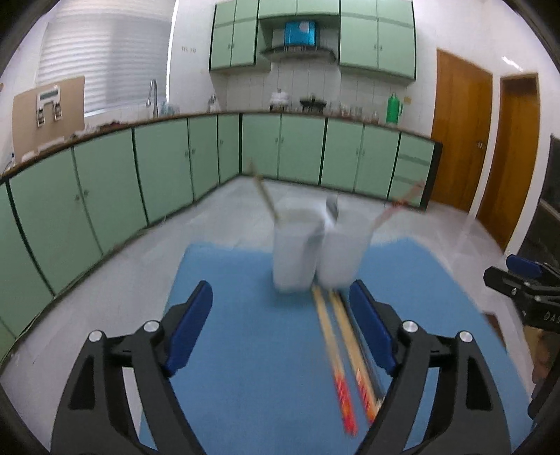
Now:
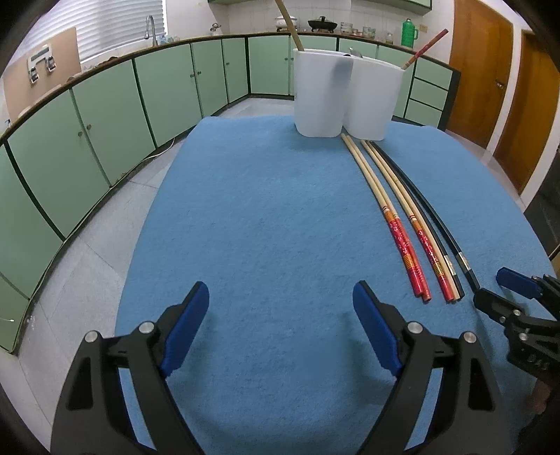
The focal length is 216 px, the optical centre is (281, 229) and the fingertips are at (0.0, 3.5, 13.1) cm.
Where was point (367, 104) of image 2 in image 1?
[336, 261]
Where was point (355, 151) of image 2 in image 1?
[320, 308]
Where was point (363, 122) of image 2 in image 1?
[332, 274]
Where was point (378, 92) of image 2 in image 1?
[345, 253]
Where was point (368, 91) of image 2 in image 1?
[336, 253]
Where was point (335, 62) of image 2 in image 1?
[307, 238]
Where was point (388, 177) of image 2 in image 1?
[345, 337]
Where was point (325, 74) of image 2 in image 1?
[298, 249]
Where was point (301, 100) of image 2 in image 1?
[278, 263]
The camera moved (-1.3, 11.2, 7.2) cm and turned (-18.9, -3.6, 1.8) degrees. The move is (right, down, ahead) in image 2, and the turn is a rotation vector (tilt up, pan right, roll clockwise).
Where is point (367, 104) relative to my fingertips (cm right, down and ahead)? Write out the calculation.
Same point in image 1: (336, 261)
Lens distortion: too large to triangulate
Depth by eye ≈ 24.0 cm
Right of the camera ≈ 11.7 cm
Down from the camera ≈ -17.0 cm
Offset = (right, down, depth) - fingertips = (11.7, -17.0, 24.0) - (0.0, 3.5, 13.1) = (11.7, -20.5, 10.9) cm
If I closed now, would that point be between the fingertips? no
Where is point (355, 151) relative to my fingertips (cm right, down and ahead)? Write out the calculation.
Same point in image 1: (320, 308)
Lens distortion: too large to triangulate
Depth by eye ≈ 24.6 cm
Right of the camera ≈ 9.2 cm
Down from the camera ≈ -9.8 cm
Offset = (right, down, depth) - fingertips = (9.2, -9.8, 24.6) - (0.0, 3.5, 13.1) = (9.2, -13.3, 11.5) cm
If I closed now, would that point be between the fingertips? no
